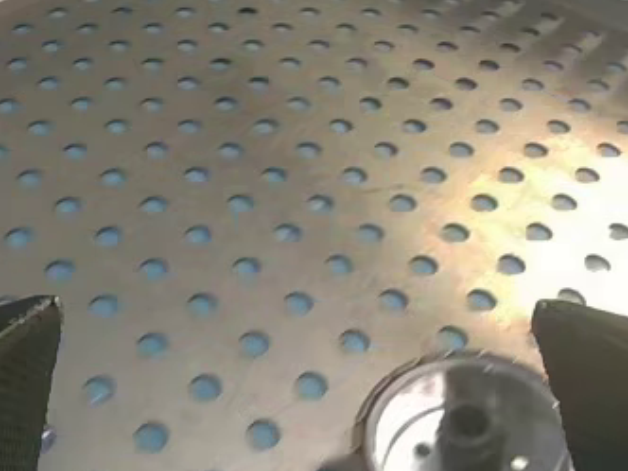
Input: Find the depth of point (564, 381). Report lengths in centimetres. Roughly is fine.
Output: 10 cm
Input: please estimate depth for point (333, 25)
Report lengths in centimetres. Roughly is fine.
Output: 25 cm
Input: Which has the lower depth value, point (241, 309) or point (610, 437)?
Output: point (610, 437)
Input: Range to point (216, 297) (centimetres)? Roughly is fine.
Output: 17 cm
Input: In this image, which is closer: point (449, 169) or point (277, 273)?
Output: point (277, 273)
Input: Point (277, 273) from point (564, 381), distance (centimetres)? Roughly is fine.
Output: 8 cm
